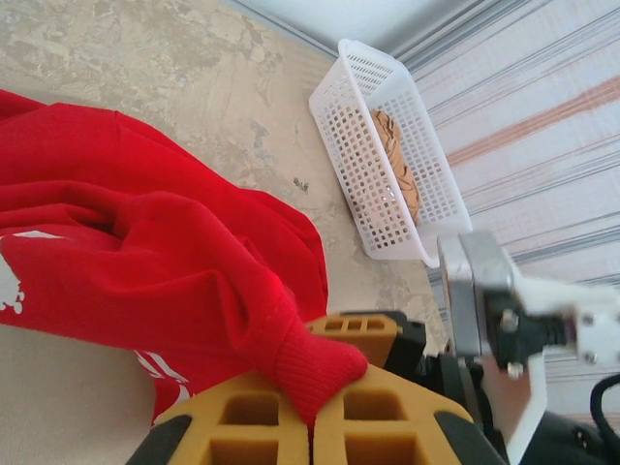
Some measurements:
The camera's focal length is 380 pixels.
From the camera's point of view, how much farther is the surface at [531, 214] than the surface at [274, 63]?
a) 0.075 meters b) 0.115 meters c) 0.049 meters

b) 0.115 meters

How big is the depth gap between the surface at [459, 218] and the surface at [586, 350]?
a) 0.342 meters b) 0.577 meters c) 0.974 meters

b) 0.577 meters

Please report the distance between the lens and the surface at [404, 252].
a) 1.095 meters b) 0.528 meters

b) 0.528 meters

